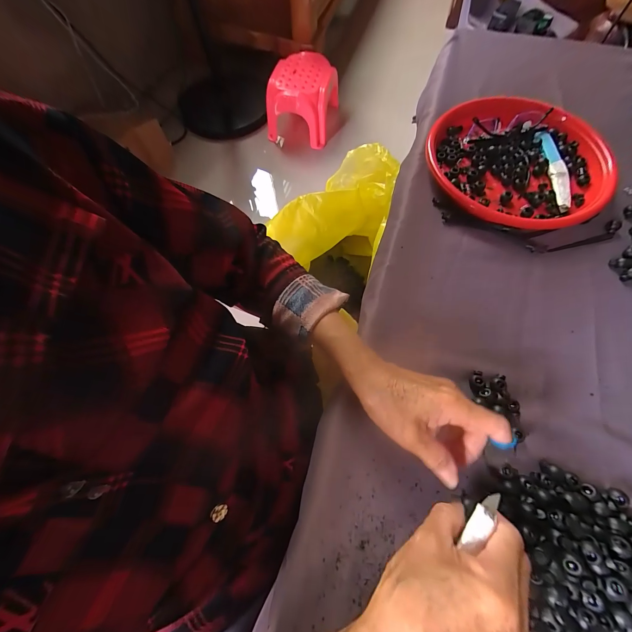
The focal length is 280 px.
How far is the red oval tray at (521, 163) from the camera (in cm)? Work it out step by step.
Edges: (427, 163), (617, 163)
Actual size ≈ 27.8 cm
Apparent size = 617 − 427 = 190 px
Distance = focal length × actual size ÷ apparent size = 280 × 27.8 ÷ 190 = 41.0 cm
